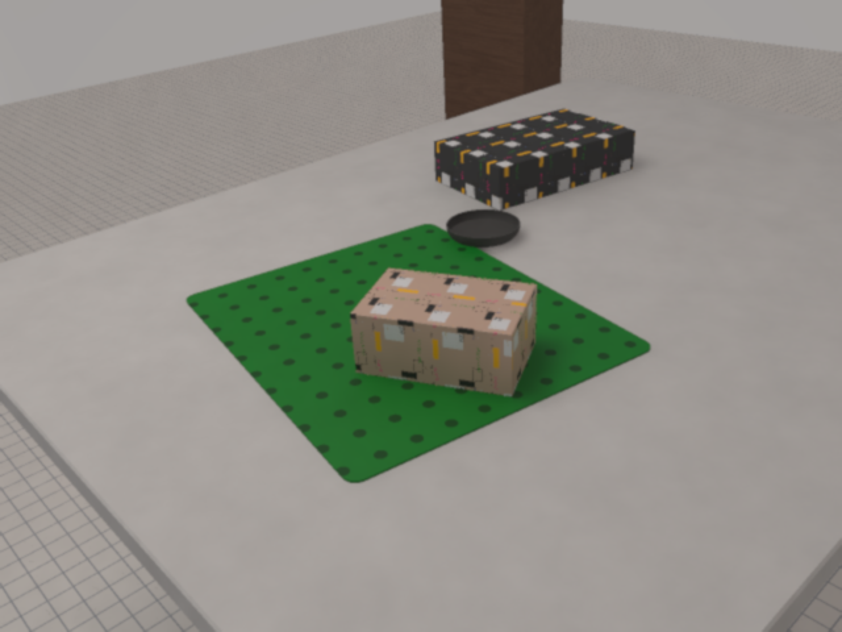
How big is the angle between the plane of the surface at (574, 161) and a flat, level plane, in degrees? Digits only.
90
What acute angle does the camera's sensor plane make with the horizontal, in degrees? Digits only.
61
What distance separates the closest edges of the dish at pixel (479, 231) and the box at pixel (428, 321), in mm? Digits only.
177
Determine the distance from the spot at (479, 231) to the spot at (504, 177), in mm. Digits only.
90
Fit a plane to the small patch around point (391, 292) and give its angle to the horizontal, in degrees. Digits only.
0
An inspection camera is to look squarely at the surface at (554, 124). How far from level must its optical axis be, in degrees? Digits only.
90
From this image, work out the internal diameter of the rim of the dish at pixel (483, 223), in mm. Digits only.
82
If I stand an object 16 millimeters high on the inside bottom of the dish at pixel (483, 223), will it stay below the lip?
no
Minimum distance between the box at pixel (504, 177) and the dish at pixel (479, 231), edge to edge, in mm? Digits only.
34
